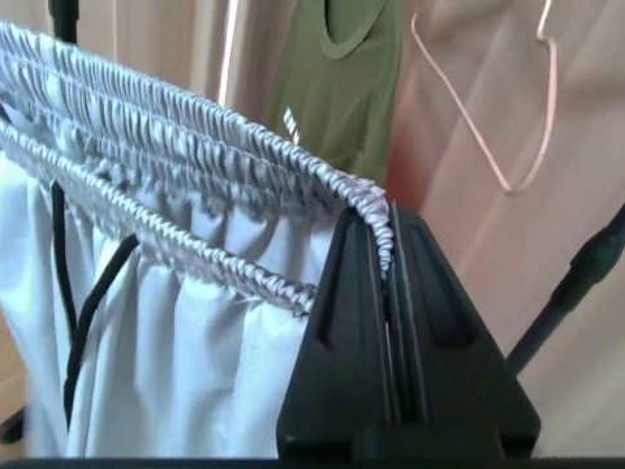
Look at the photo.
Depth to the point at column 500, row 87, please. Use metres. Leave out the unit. 0.53
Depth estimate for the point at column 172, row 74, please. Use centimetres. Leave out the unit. 67
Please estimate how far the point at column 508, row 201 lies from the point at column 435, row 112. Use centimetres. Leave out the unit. 18
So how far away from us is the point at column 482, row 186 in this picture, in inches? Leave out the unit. 24
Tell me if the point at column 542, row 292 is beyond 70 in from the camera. Nope.
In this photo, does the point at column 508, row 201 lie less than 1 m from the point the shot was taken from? Yep.
